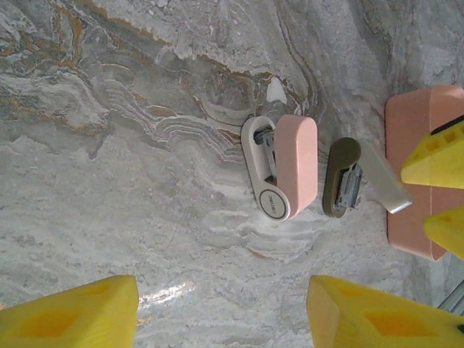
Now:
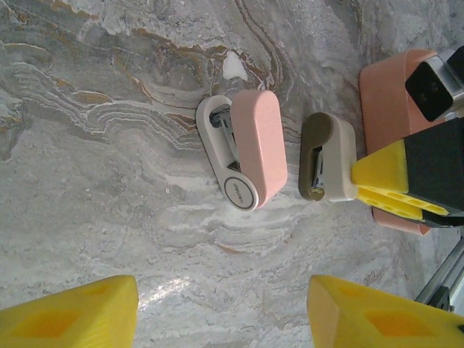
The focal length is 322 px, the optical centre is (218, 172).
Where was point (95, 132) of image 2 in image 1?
[160, 141]
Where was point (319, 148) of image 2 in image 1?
[345, 170]
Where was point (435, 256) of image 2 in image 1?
[445, 284]
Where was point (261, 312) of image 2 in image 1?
[279, 315]
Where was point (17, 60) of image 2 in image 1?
[109, 78]
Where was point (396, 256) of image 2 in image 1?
[406, 279]
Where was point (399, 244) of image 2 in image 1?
[411, 268]
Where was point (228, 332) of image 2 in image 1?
[249, 329]
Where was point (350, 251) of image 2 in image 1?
[363, 268]
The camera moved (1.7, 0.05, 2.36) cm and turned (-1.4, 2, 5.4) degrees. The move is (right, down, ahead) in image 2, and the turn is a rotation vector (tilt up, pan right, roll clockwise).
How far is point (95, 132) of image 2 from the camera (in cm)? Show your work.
Match in image 1: (160, 141)
Lens distortion: small
With the camera's turn undone = (160, 141) rotated by (1.4, -2, -5.4) degrees = (145, 139)
Disparity in x = 145 - 95 = 50 px
Pixels from centre = 145 - 218 = -73 px
Depth = (focal length · move right - pixels from centre · move ahead) / disparity = (322 · 1.7 - (-73) · 2.36) / 50 = (547.4 - (-172.28)) / 50 = 719.68 / 50 = 14.4 cm
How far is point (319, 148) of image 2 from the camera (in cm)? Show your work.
Match in image 1: (345, 170)
Lens distortion: small
With the camera's turn undone = (345, 170) rotated by (1.4, -2, -5.4) degrees = (331, 151)
Disparity in x = 331 - 319 = 12 px
Pixels from centre = 331 - 218 = 113 px
Depth = (focal length · move right - pixels from centre · move ahead) / disparity = (322 · 1.7 - 113 · 2.36) / 12 = (547.4 - 266.68) / 12 = 280.72 / 12 = 23.4 cm
